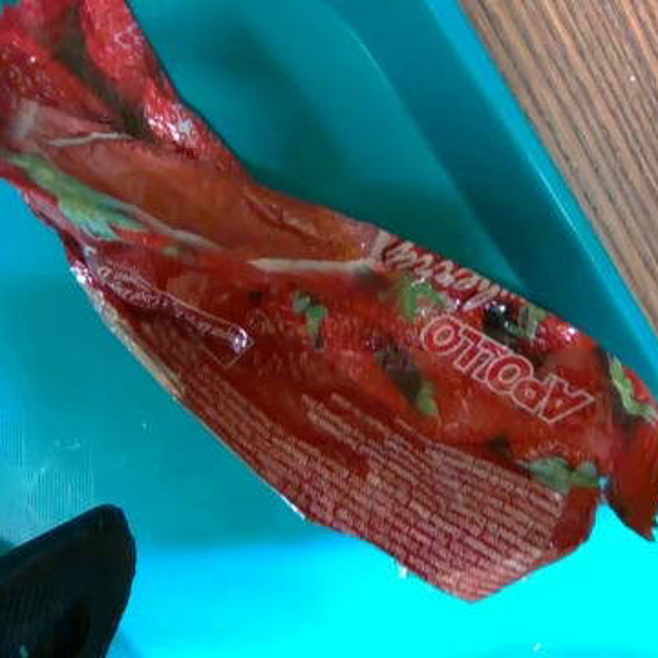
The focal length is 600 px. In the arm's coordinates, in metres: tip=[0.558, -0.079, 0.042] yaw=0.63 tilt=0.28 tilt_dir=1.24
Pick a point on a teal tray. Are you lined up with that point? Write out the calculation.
Teal tray: at (8, 426)
Where the gripper would land: (412, 540)
Offset right in the picture ~ -0.072 m
Offset up in the picture ~ 0.008 m
Picture right, in the arm's axes = (cos(yaw), sin(yaw)) = (cos(0.63), sin(0.63)) = (0.808, 0.589)
Picture up, in the arm's axes = (-sin(yaw), cos(yaw)) = (-0.589, 0.808)
Move = offset right * picture right + offset up * picture up = -0.072 * (0.808, 0.589) + 0.008 * (-0.589, 0.808) = (-0.063, -0.036) m
New position = tip + move = (0.558, -0.079) + (-0.063, -0.036) = (0.495, -0.115) m
Length of the move = sqrt((-0.063)**2 + (-0.036)**2) = 0.073 m
Lined up (within 0.02 m)? 0.073 >= 0.02, so no
